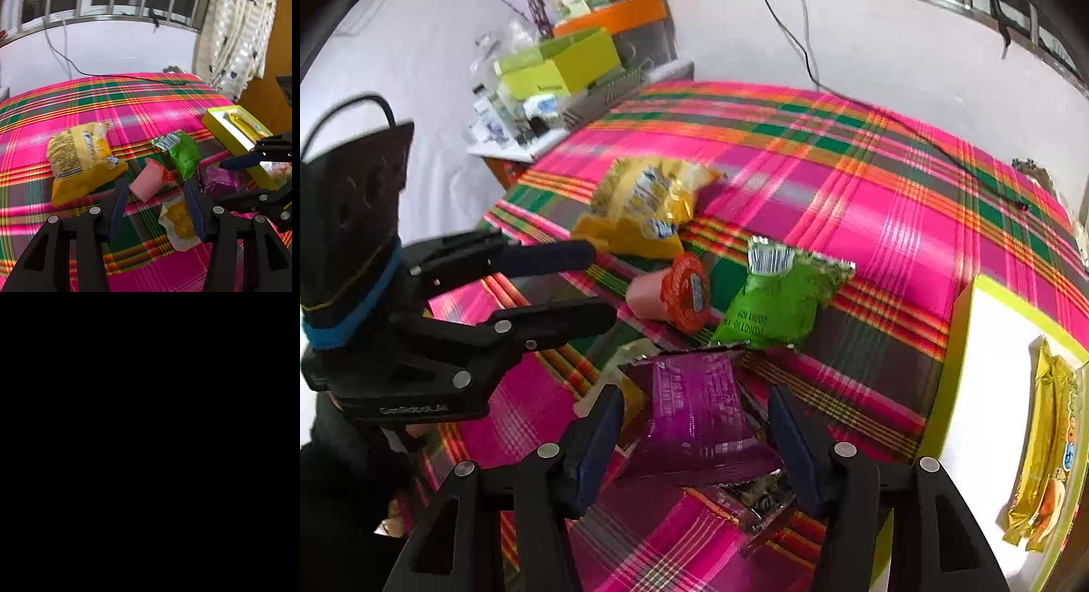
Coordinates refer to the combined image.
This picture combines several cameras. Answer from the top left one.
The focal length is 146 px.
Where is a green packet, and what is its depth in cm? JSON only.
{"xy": [183, 155], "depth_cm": 19.0}
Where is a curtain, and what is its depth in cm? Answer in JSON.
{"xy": [234, 37], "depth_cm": 54.8}
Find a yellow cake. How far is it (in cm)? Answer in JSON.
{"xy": [181, 223], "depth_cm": 14.5}
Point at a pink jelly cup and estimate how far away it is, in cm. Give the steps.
Location: (151, 182)
Endpoints: (142, 201), (164, 165)
Apparent size = sqrt((164 - 142)**2 + (201 - 165)**2) = 42 px
Actual size ~ 4.7 cm
Distance = focal length * actual size / apparent size = 146 * 4.7 / 42 = 16.3 cm
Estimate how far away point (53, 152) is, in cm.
13.6
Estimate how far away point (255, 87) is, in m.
0.808
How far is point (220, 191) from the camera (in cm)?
14.6
